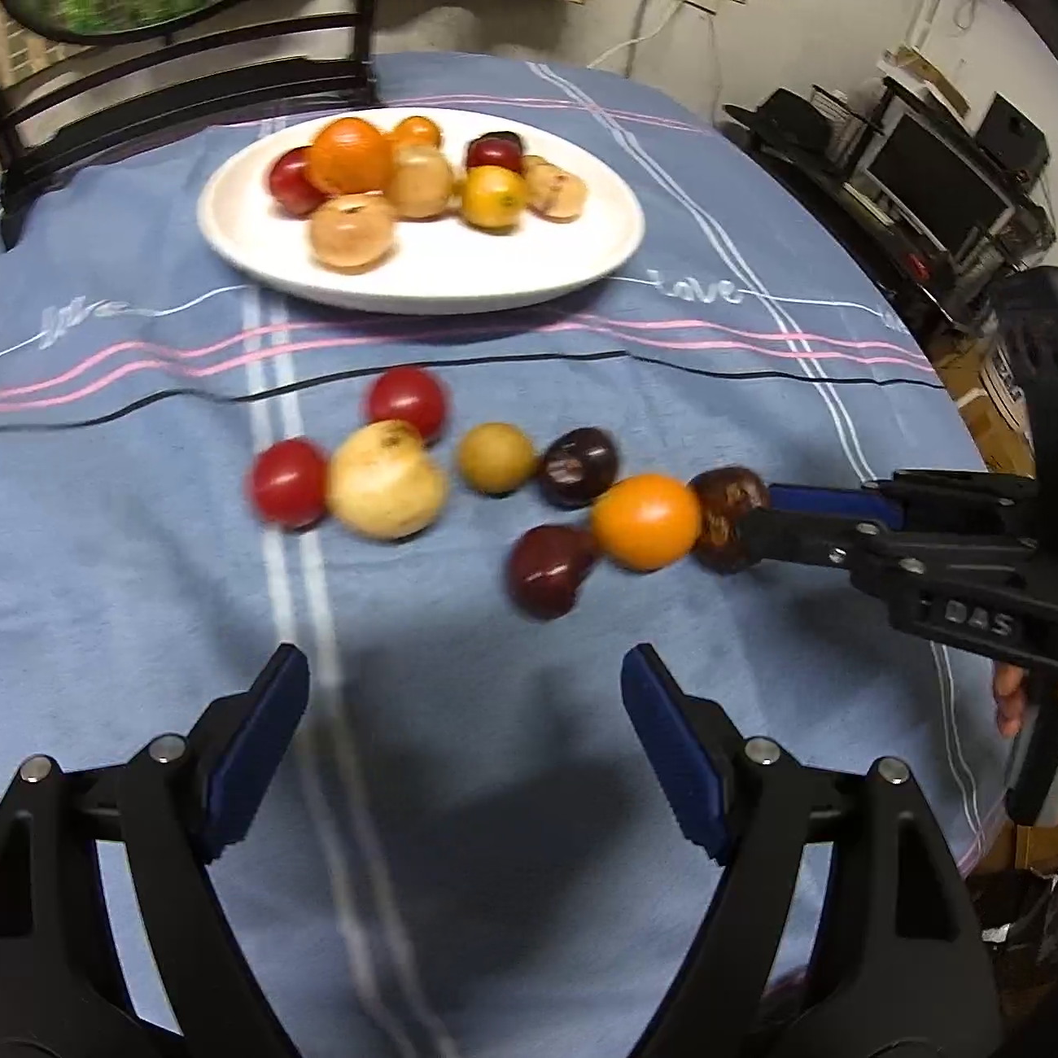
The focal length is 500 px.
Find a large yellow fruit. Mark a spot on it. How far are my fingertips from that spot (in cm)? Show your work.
Where the fingertips would meet: at (461, 645), depth ≈ 13.1 cm
Large yellow fruit: at (388, 490), depth ≈ 15.3 cm
Ahead = object depth - fingertip depth = 15.3 - 13.1 = 2.2 cm
Right of the fingertips ≈ -2.3 cm
Down from the fingertips ≈ -4.3 cm
Straight-line distance = sqrt(ahead^2 + right^2 + down^2) = sqrt(2.2^2 + (-2.3)^2 + (-4.3)^2) = 5.3 cm
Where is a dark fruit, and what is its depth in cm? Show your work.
Position in the image: (578, 468)
Edge pixels: (542, 494), (613, 441)
Size in the image = sqrt((613 - 542)^2 + (494 - 441)^2) = 89 px
True size ≈ 3.3 cm
Depth = focal length * true size / size in the image = 500 * 3.3 / 89 = 18.5 cm
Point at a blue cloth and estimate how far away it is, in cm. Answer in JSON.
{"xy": [465, 865], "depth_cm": 12.8}
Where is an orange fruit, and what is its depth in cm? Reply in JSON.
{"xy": [646, 519], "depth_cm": 16.3}
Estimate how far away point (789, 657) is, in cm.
17.0
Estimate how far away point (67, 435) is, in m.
0.172
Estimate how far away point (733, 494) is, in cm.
16.4
